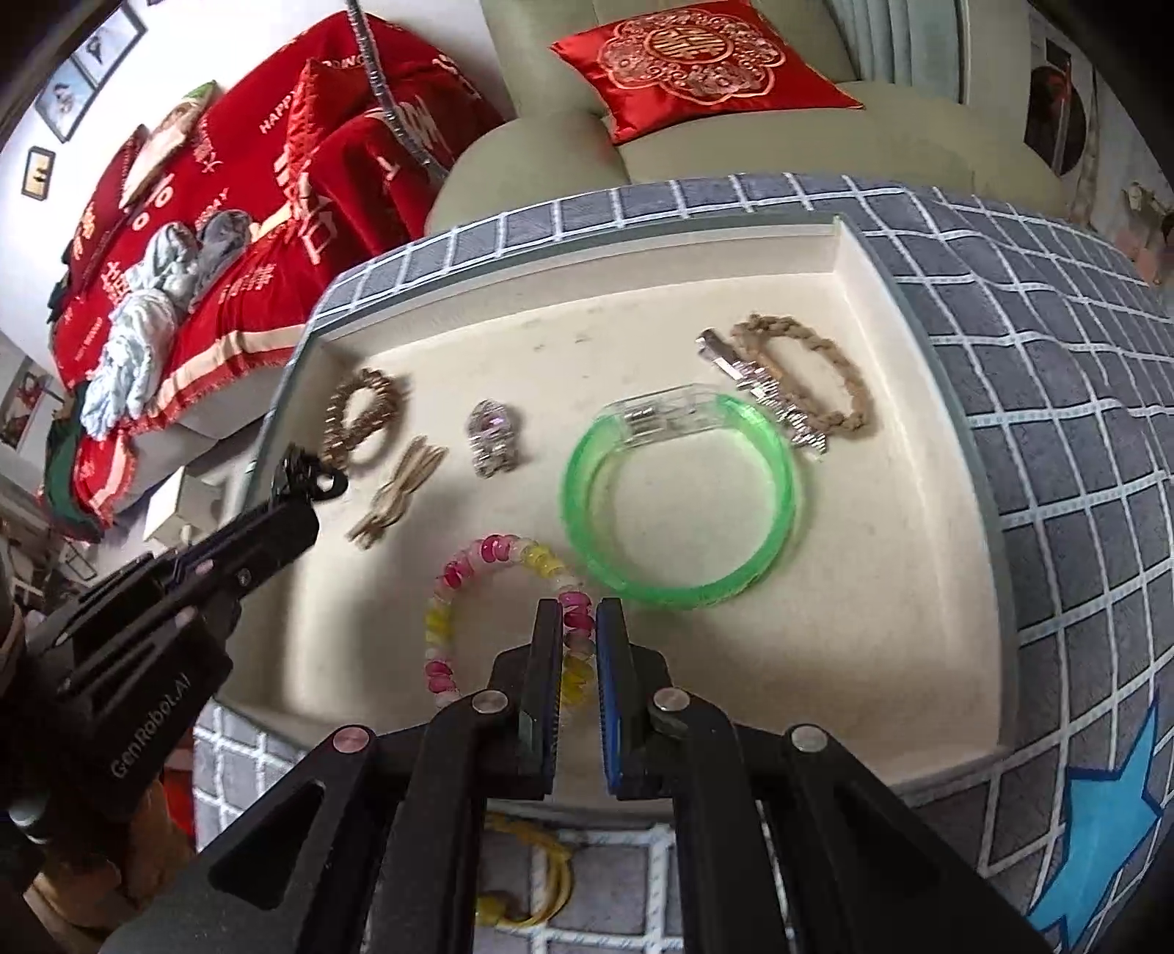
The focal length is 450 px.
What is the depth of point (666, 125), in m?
0.476
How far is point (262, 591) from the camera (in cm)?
18.1
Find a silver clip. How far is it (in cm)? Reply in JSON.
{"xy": [763, 385], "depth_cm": 15.0}
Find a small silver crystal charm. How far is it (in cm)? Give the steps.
Location: (493, 437)
Edges: (467, 439), (518, 439)
Apparent span = 518 - 467 = 51 px
True span ≈ 2.1 cm
Distance from the camera = focal length · true span / apparent span = 450 · 2.1 / 51 = 18.5 cm
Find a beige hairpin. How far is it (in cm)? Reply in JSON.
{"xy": [400, 489], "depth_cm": 18.6}
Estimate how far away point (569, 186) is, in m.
0.415
